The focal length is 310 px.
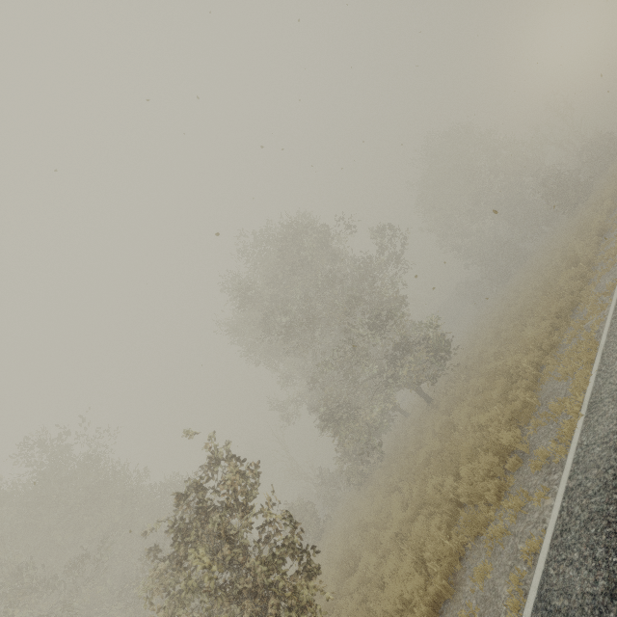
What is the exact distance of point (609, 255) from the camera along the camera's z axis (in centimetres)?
1103

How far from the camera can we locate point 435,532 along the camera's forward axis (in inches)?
288

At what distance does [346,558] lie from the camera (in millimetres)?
11547

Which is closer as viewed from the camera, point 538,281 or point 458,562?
point 458,562

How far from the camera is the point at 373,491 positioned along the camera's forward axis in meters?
16.7

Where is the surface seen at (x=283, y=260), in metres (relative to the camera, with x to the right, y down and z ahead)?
(-1.63, -3.17, 20.52)

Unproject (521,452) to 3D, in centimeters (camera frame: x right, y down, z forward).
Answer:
(483, 327, 701)

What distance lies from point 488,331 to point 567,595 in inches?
801

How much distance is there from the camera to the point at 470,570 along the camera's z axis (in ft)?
18.5

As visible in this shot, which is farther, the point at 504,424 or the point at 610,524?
the point at 504,424

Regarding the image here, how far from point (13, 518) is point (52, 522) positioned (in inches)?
75.4

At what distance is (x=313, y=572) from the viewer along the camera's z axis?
683cm

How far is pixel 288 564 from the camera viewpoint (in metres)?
28.7

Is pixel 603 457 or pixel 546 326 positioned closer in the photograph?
pixel 603 457

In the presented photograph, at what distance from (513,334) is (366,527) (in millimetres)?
10800

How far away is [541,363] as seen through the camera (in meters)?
9.61

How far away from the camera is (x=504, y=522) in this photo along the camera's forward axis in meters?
5.76

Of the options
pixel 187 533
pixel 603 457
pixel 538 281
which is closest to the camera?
pixel 603 457

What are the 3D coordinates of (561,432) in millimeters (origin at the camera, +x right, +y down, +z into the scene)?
(4909, 2403, 5984)

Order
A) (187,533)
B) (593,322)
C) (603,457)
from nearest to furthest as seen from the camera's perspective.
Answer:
(603,457), (187,533), (593,322)

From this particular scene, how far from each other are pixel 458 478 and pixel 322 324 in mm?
12109
